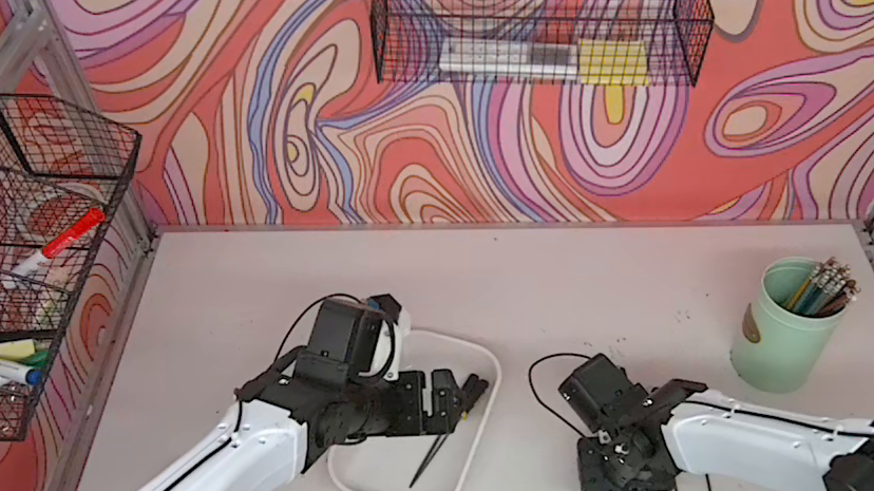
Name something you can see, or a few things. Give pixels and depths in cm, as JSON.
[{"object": "yellow box in basket", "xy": [596, 53], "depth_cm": 92.6}, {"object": "coloured pencils bundle", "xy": [827, 287], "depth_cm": 91.6}, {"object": "clear tube in basket", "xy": [543, 59], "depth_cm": 83.4}]
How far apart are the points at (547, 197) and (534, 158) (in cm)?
8.2
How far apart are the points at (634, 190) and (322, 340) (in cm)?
69.3
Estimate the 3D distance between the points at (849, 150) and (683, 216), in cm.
26.1
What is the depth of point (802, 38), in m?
1.03
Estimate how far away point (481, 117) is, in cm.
112.2
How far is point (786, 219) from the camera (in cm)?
126.7
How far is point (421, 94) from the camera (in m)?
1.09
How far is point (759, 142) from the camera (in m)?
1.16
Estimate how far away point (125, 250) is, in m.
1.23
